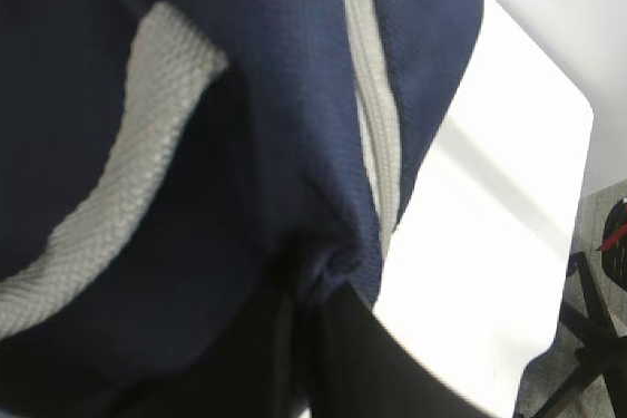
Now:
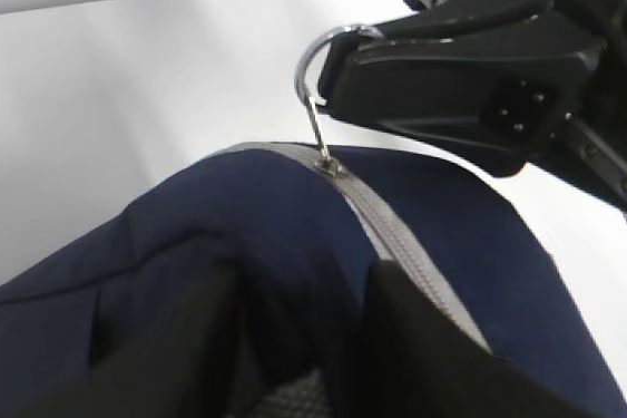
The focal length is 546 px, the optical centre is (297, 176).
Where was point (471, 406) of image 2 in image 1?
on the gripper
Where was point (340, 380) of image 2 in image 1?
moved
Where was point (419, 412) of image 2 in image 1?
on the gripper
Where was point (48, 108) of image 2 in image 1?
out of view
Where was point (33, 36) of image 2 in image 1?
out of view
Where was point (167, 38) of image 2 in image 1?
out of view
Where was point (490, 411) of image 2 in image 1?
on the gripper
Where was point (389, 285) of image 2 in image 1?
on the gripper
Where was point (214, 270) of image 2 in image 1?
on the gripper
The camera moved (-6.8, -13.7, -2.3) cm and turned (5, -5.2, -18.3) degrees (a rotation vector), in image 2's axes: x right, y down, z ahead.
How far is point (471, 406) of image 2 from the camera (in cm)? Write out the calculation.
Match in image 1: it moves with the camera, so can't triangulate
Depth by eye ≈ 6.6 cm
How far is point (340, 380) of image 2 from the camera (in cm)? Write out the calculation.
Match in image 1: it moved, so can't triangulate
Depth by eye ≈ 10.1 cm
